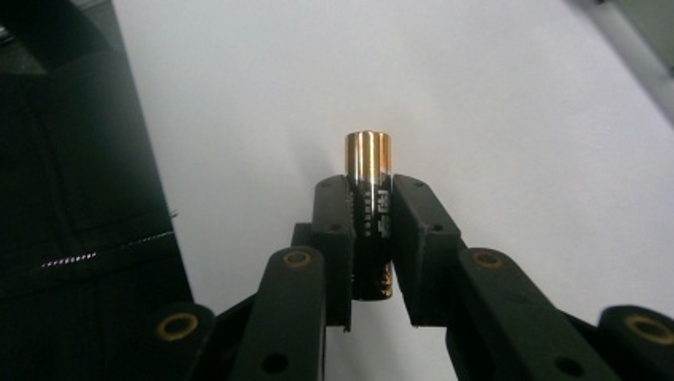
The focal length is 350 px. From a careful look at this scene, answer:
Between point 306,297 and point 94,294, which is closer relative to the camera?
point 306,297

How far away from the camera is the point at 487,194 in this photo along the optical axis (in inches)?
5.91

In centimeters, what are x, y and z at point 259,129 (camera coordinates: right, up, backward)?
(-3.6, 2.9, -16.4)

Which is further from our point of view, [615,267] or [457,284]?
[615,267]

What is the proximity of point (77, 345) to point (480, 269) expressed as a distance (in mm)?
189

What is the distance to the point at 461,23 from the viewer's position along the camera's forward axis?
172mm

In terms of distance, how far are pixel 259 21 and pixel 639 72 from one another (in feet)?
0.61

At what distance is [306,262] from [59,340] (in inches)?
6.58

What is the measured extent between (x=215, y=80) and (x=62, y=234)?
0.354ft

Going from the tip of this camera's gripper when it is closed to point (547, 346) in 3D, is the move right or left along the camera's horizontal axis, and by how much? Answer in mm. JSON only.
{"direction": "right", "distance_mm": 21}

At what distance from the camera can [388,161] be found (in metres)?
0.11

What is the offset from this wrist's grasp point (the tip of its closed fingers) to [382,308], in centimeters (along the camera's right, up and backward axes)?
(1.0, -4.2, -2.8)

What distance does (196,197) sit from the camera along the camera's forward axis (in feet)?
0.52

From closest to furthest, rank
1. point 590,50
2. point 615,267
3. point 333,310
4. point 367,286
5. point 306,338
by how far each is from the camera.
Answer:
point 306,338
point 333,310
point 367,286
point 615,267
point 590,50

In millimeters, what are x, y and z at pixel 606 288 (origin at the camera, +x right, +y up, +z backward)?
(108, -39, -138)

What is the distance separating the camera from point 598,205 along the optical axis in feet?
0.48

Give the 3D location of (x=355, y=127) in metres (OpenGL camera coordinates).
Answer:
(0.009, 0.029, -0.161)

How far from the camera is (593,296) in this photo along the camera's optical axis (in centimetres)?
13.7

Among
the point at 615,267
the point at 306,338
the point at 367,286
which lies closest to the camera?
the point at 306,338

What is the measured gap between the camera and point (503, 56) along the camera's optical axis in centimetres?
16.6

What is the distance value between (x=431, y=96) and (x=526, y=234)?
0.07 m

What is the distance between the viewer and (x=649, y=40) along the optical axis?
0.16 meters

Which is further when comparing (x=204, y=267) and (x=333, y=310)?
(x=204, y=267)

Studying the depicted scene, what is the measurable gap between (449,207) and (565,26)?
0.362 feet

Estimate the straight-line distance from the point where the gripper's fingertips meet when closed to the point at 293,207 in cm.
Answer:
5.0

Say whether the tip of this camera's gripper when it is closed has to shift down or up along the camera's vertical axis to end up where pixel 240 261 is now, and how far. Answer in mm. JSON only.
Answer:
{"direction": "down", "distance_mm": 24}

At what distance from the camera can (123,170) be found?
0.17 metres
